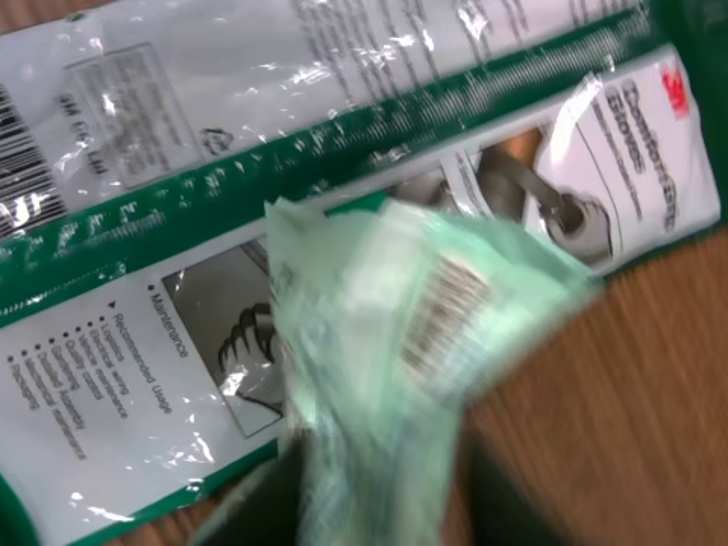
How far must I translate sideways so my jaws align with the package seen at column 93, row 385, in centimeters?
About 8 cm to the left, I think.

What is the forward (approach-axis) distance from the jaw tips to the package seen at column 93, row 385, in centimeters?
Close to 3 cm.

